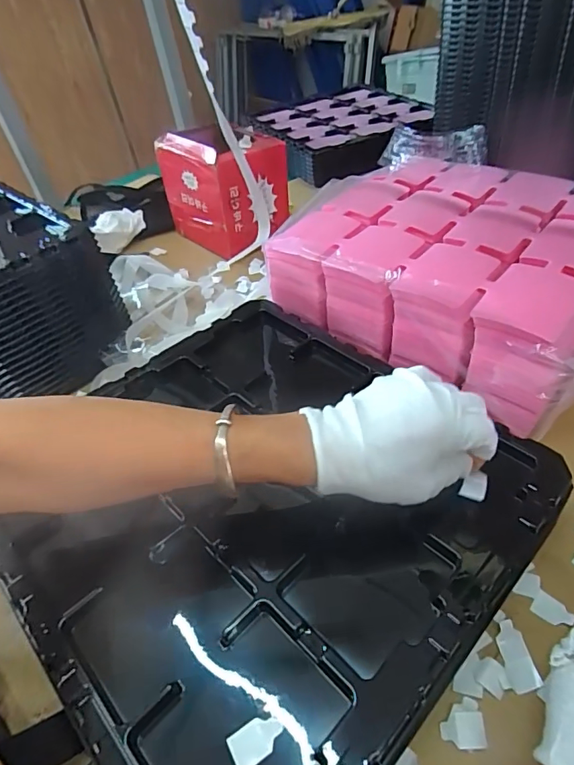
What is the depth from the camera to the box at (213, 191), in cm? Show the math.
Edge pixels: (164, 190), (288, 190)
True span parallel to the image plane ≈ 19.5 cm
Apparent span = 288 - 164 = 124 px
Focal length ≈ 470 px
Depth = focal length · true span / apparent span = 470 · 19.5 / 124 = 73.9 cm
